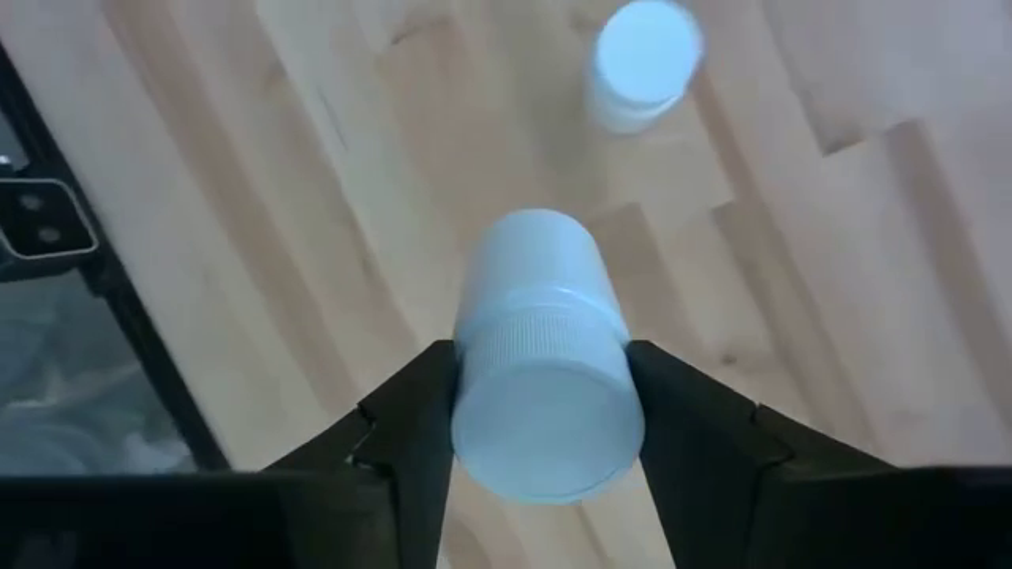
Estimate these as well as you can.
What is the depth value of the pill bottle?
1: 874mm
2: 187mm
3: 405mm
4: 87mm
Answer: 4
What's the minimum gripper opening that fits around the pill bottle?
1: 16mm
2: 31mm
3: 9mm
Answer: 2
